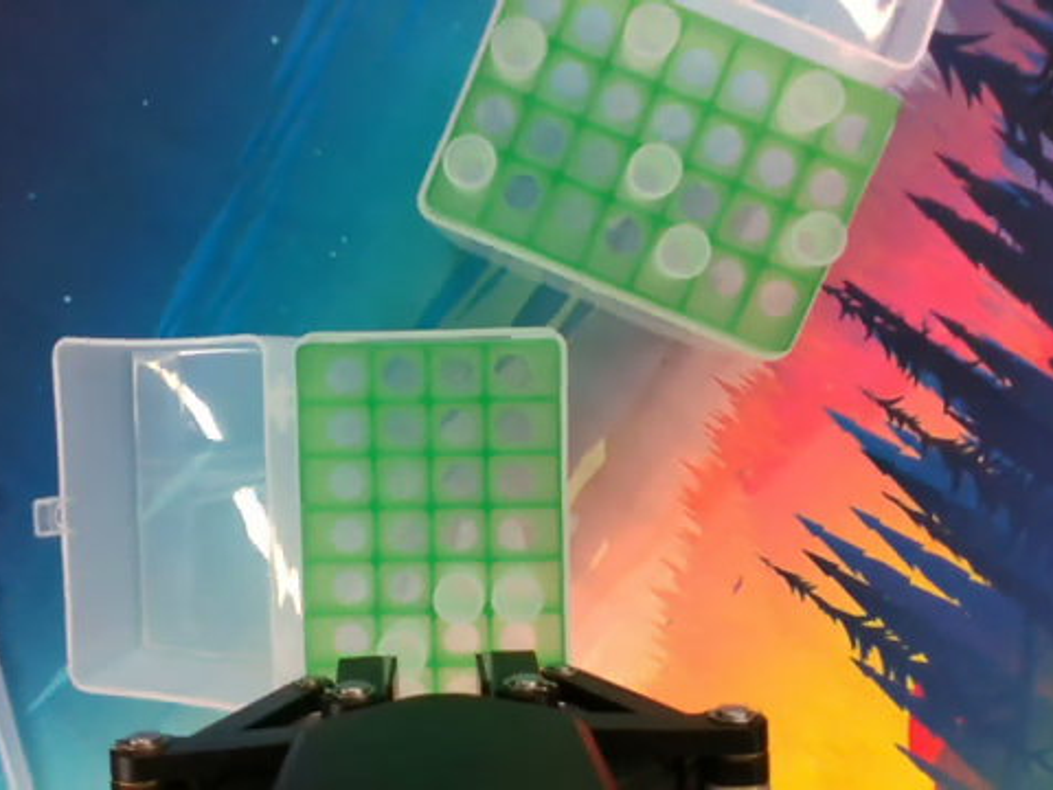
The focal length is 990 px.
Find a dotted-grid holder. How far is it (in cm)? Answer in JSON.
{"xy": [657, 154], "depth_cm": 28.9}
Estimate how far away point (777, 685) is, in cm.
44.8
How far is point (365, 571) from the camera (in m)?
0.316
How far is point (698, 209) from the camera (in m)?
0.301
